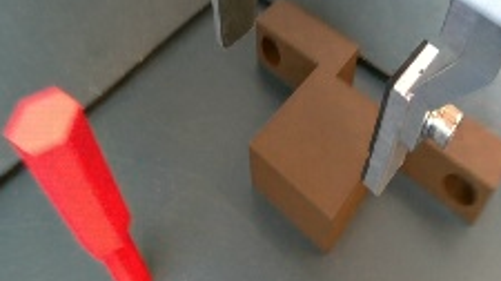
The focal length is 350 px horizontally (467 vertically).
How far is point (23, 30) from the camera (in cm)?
22.8
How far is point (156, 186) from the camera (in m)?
0.226
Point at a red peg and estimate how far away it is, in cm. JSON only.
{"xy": [50, 132], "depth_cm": 11.4}
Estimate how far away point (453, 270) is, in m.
0.199
